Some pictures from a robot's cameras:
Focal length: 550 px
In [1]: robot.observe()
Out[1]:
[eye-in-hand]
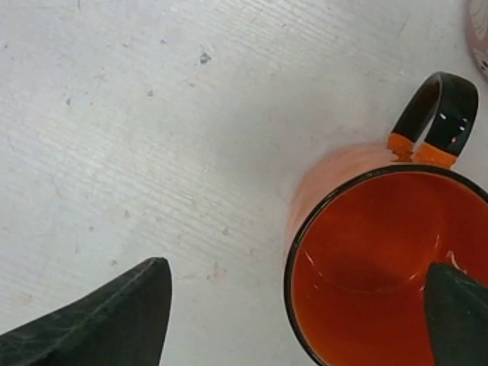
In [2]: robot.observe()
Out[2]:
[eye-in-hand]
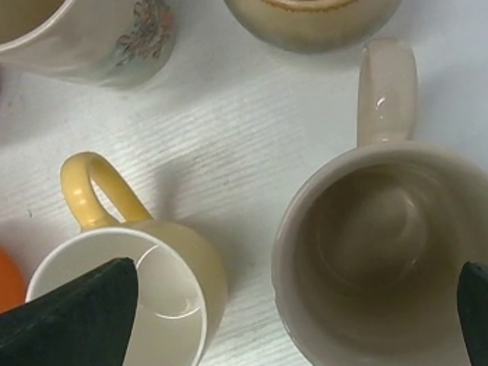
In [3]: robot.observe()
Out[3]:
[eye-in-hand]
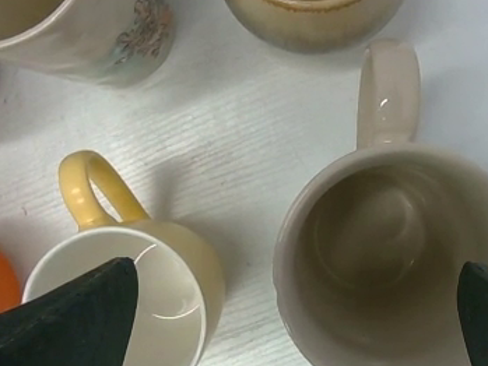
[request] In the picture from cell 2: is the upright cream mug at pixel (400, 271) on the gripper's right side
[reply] yes
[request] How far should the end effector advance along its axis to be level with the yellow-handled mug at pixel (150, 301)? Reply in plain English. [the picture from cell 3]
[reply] Along where the gripper points, the separation between its tips and the yellow-handled mug at pixel (150, 301) is 8.7 cm.
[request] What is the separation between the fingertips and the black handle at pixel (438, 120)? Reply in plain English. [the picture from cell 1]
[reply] The separation between the fingertips and the black handle at pixel (438, 120) measures 8.4 cm.
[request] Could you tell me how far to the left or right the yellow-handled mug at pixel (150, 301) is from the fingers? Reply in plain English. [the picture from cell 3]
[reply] Seen from the wrist camera, the yellow-handled mug at pixel (150, 301) is offset from the fingertips by 9.2 cm left.
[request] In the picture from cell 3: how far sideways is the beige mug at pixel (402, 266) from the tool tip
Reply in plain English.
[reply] Taken left-right from the claw, the beige mug at pixel (402, 266) is located 5.9 cm right.
